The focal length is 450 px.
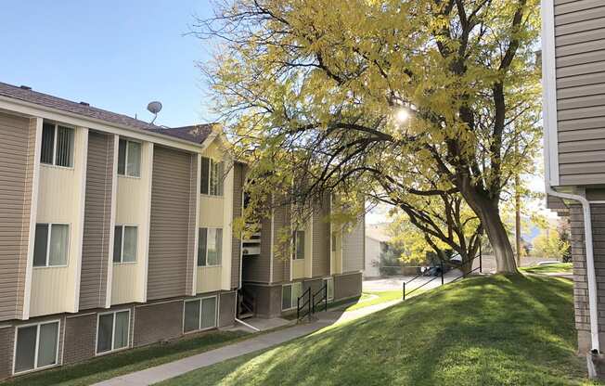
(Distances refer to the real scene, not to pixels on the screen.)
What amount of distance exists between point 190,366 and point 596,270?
33.8 ft

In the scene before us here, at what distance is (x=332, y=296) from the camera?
27469 millimetres

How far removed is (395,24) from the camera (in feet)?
24.4

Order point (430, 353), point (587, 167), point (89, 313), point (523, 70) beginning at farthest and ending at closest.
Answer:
point (89, 313)
point (523, 70)
point (430, 353)
point (587, 167)

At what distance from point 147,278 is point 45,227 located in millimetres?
3961

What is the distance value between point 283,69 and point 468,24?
440 cm

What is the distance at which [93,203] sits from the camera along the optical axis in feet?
46.9

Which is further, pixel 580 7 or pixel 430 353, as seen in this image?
pixel 430 353

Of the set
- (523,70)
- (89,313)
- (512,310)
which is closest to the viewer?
(512,310)

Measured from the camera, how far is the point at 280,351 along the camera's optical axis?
34.0 feet

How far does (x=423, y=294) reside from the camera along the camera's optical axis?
12586 mm

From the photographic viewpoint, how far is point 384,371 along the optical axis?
21.4ft

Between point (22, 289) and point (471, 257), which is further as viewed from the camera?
point (471, 257)

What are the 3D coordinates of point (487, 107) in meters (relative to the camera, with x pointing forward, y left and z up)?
(11.88, -4.89, 2.27)

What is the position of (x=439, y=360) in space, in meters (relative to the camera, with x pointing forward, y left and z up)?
(6.38, -1.94, -2.38)

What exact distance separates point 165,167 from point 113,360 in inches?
270

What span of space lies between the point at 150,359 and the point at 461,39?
1279 cm

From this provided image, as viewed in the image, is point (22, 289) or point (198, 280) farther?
point (198, 280)

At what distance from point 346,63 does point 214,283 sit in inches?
500

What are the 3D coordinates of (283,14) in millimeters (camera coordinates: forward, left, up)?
(10047, 425, 3992)

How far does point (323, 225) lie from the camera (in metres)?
26.6

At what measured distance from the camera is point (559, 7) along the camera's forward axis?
5.62m

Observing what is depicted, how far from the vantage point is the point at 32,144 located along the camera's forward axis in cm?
1268
